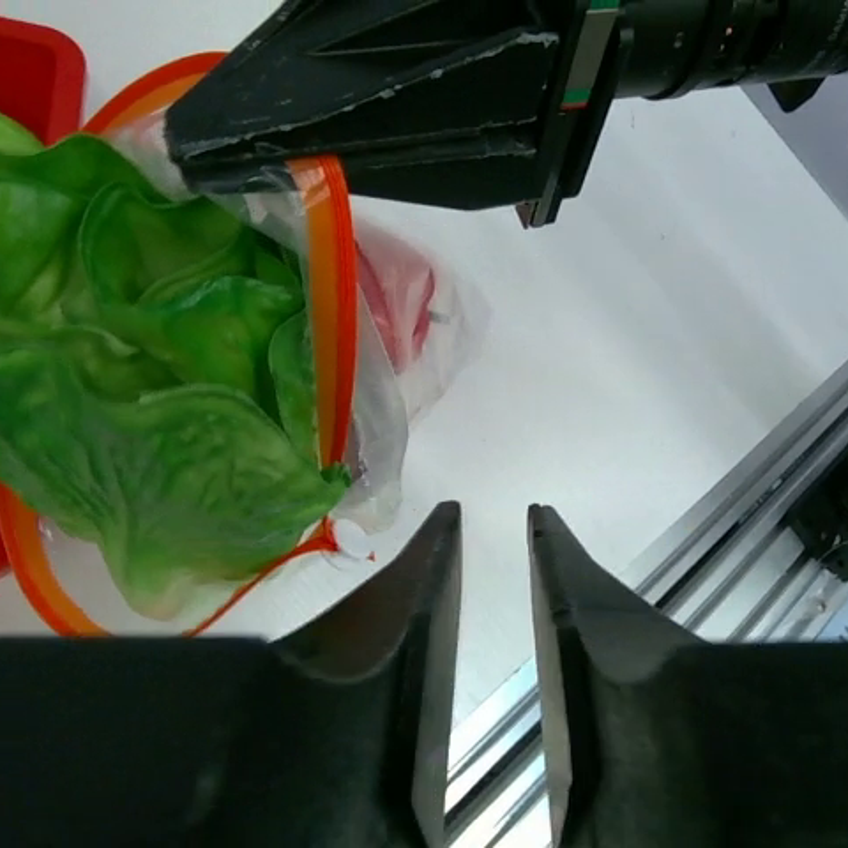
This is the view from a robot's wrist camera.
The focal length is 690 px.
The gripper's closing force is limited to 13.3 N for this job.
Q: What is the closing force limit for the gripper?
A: 13.3 N
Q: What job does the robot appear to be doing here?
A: It seems to be handling a clear bag with a leafy green vegetable in its opening, perhaps packing or unpacking it.
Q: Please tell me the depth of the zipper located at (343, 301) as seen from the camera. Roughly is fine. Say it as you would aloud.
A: sixteen centimetres
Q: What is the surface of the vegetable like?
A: Its leaves are wavy and wrinkled, with folded, ruffled edges.
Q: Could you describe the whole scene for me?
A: A leafy green vegetable sits in the opening of a clear plastic bag with an orange rim, on a white surface. A black gripper holds the bag's edge from above, while another pair of dark jaws points in from the bottom. Something red shows at the left edge, and metal rails run across the lower right.
